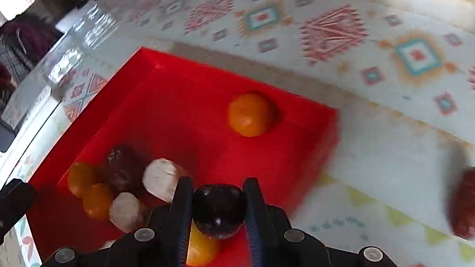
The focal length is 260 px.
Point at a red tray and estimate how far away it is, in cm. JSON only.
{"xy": [165, 105], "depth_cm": 26.6}
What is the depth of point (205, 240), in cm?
14.3
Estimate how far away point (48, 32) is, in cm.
107.1
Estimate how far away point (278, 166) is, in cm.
18.0
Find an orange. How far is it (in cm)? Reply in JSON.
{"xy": [251, 111], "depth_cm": 18.5}
